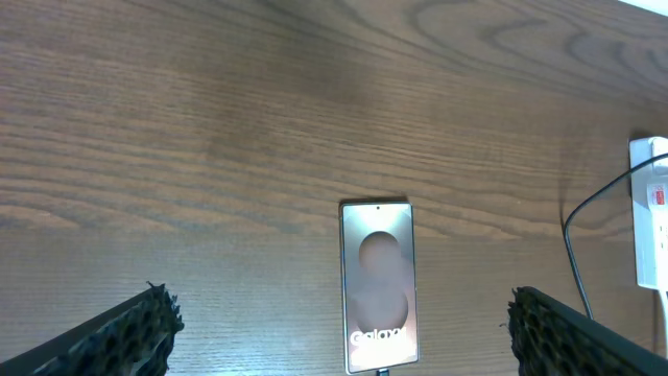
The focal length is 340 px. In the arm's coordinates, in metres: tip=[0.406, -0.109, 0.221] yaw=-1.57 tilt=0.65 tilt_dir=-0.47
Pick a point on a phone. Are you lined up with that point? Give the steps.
Phone: at (377, 222)
Where the gripper would land if lowered vertically: (253, 252)
Offset right in the picture ≈ 0.117 m
Offset up in the picture ≈ 0.028 m
Picture right, in the arm's axes = (cos(yaw), sin(yaw)) = (cos(-1.57), sin(-1.57)) = (0.001, -1.000)
Picture up, in the arm's axes = (-sin(yaw), cos(yaw)) = (1.000, 0.001)
Move = offset right × picture right + offset up × picture up = 0.117 × (0.001, -1.000) + 0.028 × (1.000, 0.001) = (0.028, -0.117) m
Target = tip + move = (0.406, -0.109) + (0.028, -0.117) = (0.434, -0.226) m
Distance to move = √(0.028² + (-0.117)²) = 0.120 m
Lined up (within 0.02 m)? 0.120 ≥ 0.02, so no
